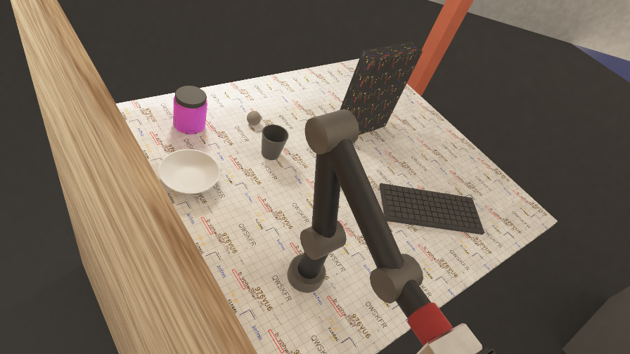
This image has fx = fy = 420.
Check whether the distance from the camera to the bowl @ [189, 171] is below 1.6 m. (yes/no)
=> yes
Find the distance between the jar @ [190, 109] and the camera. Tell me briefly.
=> It's roughly 1.12 m from the lens.
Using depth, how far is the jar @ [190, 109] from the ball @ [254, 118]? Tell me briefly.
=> They're about 0.20 m apart.
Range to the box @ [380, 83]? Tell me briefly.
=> About 1.22 m.
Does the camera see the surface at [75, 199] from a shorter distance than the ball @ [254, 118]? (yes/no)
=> yes
